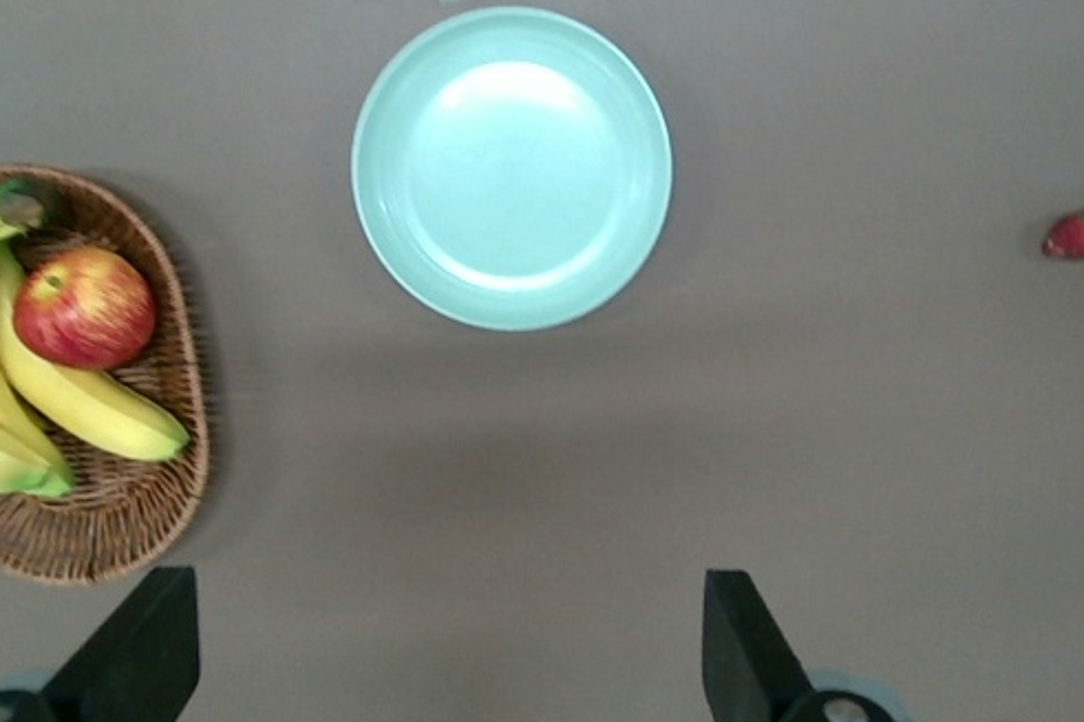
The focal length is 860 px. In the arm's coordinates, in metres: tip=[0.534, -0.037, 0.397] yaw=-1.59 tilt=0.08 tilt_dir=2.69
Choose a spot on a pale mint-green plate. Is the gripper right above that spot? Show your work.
Pale mint-green plate: at (513, 155)
Spot straight below the gripper: (513, 260)
Error right in the image ≈ 0.001 m
Error up in the image ≈ 0.067 m
Image right, in the arm's axes = (cos(yaw), sin(yaw)) = (cos(-1.59), sin(-1.59)) = (-0.019, -1.000)
Image up, in the arm's axes = (-sin(yaw), cos(yaw)) = (1.000, -0.019)
Move = error right × image right + error up × image up = 0.001 × (-0.019, -1.000) + 0.067 × (1.000, -0.019) = (0.067, -0.002) m
New position = tip + move = (0.534, -0.037) + (0.067, -0.002) = (0.601, -0.039) m
Length of the move = √(0.067² + (-0.002)²) = 0.067 m
Lined up (within 0.02 m)? 0.067 ≥ 0.02, so no
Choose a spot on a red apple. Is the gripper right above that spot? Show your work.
Red apple: at (87, 314)
Spot straight below the gripper: (513, 260)
Error right in the image ≈ -0.255 m
Error up in the image ≈ -0.021 m
Image right, in the arm's axes = (cos(yaw), sin(yaw)) = (cos(-1.59), sin(-1.59)) = (-0.019, -1.000)
Image up, in the arm's axes = (-sin(yaw), cos(yaw)) = (1.000, -0.019)
Move = error right × image right + error up × image up = -0.255 × (-0.019, -1.000) + (-0.021) × (1.000, -0.019) = (-0.016, 0.255) m
New position = tip + move = (0.534, -0.037) + (-0.016, 0.255) = (0.518, 0.218) m
Length of the move = √((-0.016)² + 0.255²) = 0.256 m
Lined up (within 0.02 m)? 0.256 ≥ 0.02, so no
